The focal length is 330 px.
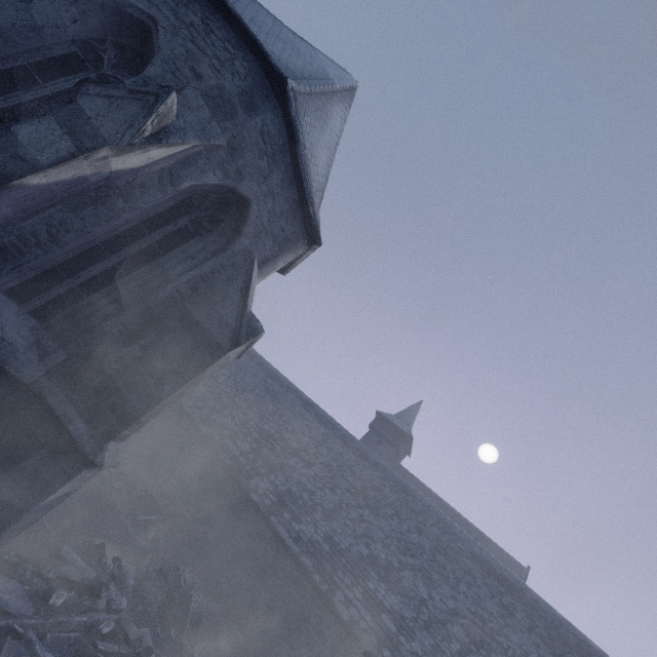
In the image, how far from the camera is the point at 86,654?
16.8 ft

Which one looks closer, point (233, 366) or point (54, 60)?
point (54, 60)

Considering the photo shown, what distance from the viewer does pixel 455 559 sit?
47.6ft

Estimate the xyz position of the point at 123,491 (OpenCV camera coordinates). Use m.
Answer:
(-6.32, 5.02, 10.13)

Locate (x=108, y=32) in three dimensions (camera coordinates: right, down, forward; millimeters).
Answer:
(-3024, -4068, 4512)

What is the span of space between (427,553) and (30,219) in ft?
55.4

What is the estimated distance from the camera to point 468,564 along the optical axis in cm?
1464

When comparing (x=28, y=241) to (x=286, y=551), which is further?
(x=286, y=551)

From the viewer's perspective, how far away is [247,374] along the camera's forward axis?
22.9m

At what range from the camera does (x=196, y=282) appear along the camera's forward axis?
18.8ft

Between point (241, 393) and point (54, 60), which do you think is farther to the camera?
point (241, 393)

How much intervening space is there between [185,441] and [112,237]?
12663 mm

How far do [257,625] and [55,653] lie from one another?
296 inches

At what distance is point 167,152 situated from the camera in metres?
4.20

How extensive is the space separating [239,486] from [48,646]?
870 centimetres

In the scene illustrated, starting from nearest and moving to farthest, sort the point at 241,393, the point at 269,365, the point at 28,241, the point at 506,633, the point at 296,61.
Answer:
the point at 28,241 < the point at 296,61 < the point at 506,633 < the point at 241,393 < the point at 269,365

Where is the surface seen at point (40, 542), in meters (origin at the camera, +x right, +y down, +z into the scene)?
(-5.08, 3.78, 5.80)

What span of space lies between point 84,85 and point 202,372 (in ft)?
12.4

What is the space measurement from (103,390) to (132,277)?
180 cm

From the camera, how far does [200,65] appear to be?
14.8 ft

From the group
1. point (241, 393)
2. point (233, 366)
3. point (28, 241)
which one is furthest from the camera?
point (233, 366)

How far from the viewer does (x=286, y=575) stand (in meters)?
11.2

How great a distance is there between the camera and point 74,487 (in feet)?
15.5
